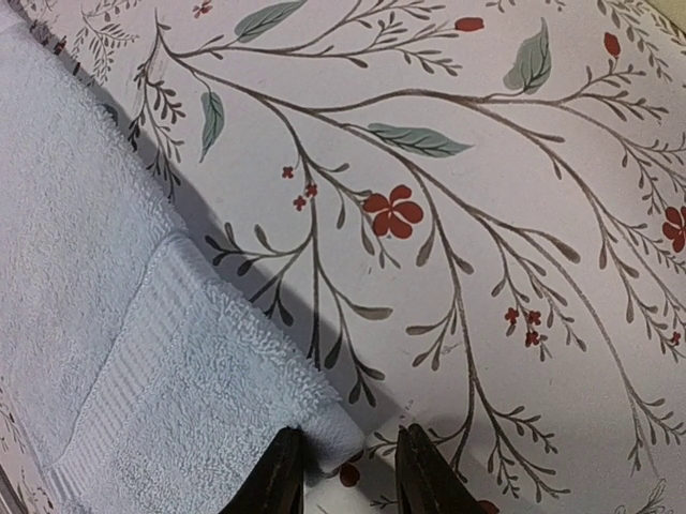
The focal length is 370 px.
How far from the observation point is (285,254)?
10.7 cm

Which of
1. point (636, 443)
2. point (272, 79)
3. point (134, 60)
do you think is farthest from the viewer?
point (134, 60)

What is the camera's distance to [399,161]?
0.330 ft

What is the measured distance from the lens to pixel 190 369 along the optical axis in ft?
0.355

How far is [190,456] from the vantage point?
0.351ft

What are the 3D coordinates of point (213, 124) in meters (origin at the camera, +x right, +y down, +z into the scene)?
(-0.046, -0.046, 0.118)

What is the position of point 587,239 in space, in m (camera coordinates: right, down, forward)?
(0.067, -0.004, 0.086)

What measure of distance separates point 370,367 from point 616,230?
81mm

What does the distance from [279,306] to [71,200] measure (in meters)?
0.115

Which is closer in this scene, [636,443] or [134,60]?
[636,443]

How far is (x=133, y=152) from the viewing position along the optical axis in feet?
0.404

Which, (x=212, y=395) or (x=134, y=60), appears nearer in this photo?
(x=212, y=395)

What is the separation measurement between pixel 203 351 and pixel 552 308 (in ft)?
0.341

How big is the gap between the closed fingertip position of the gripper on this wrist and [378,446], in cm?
1.0

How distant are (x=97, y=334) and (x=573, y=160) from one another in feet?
0.586

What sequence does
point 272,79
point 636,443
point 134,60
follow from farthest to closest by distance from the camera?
1. point 134,60
2. point 272,79
3. point 636,443

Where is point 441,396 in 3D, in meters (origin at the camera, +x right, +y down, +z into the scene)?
(0.026, 0.039, 0.093)

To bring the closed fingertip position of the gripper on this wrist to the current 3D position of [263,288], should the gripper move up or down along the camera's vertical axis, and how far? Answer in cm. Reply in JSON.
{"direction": "up", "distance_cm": 4.2}

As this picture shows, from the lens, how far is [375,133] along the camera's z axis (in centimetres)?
10.3

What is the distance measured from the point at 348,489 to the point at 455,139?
110 mm

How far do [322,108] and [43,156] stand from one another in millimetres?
156

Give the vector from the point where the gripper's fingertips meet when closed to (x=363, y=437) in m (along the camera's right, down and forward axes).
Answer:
(0.004, -0.001, 0.001)

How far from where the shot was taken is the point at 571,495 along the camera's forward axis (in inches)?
3.13

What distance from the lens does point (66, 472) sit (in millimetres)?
124

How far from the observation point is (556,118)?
9.0 centimetres

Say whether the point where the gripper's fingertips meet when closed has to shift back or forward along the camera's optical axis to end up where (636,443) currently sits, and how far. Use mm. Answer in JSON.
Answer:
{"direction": "back", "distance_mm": 18}

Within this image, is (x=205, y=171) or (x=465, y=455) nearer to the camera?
(x=465, y=455)
